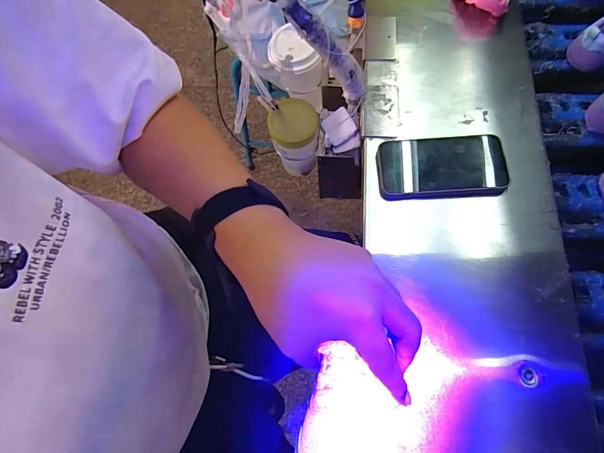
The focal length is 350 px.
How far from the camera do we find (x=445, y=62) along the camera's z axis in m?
0.51

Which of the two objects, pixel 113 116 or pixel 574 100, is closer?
pixel 113 116

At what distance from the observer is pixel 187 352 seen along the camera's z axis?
1.241ft

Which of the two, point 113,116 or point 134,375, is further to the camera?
point 134,375

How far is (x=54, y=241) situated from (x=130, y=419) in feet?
0.53

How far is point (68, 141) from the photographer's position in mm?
252

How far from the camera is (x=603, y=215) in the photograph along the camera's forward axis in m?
0.44

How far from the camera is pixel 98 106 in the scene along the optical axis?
0.26 metres

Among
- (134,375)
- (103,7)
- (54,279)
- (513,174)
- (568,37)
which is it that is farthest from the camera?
(568,37)

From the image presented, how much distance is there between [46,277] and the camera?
8.90 inches

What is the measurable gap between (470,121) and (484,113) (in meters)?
0.02

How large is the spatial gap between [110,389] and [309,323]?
0.16 meters

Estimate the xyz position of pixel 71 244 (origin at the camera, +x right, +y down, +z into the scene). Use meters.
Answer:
(-0.147, 0.012, 0.238)

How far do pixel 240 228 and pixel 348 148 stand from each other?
1.065 ft

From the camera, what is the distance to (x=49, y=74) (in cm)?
22.9

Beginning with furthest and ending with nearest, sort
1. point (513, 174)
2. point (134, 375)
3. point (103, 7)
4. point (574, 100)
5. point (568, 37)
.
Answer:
1. point (568, 37)
2. point (574, 100)
3. point (513, 174)
4. point (134, 375)
5. point (103, 7)

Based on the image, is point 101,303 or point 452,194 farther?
point 452,194

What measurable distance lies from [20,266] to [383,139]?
1.321 feet

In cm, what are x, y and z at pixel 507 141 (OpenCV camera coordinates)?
(28.1, -11.5, 44.8)

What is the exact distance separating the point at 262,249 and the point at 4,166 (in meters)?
0.15

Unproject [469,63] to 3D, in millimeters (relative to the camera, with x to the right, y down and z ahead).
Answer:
(259, -248, 509)

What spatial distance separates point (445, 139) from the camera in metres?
0.45

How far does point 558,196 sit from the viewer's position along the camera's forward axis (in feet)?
1.51
